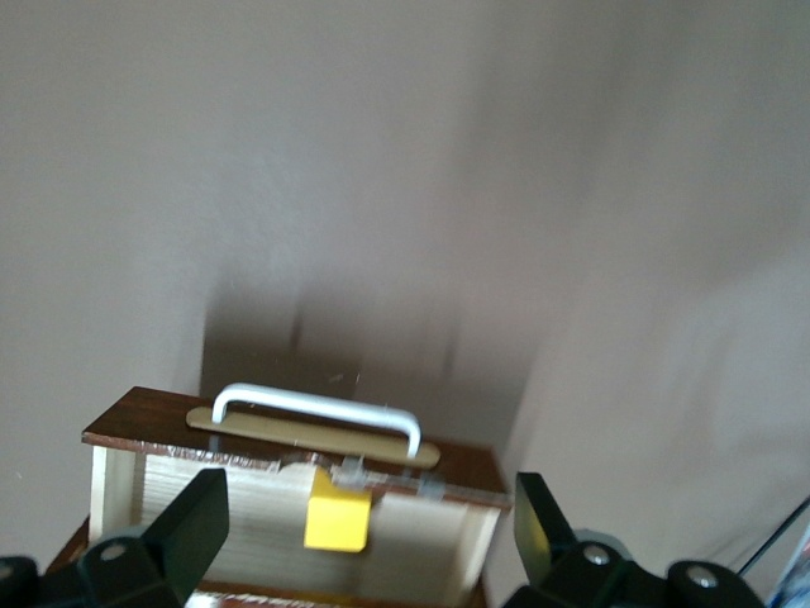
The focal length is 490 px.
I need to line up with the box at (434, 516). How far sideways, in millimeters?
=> Best guess: 38 millimeters to the right.
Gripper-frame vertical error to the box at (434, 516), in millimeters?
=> It's 171 millimeters down in the gripper's frame.
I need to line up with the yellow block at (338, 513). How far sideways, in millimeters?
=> Best guess: 44 millimeters to the left.
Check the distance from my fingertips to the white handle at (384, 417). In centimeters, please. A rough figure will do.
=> 23 centimeters away.
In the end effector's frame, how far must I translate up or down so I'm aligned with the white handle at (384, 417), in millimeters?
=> It's 55 millimeters down.
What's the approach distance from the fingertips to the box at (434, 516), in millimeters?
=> About 277 millimeters.
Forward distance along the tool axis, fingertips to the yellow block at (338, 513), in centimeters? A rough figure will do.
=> Looks like 22 centimeters.
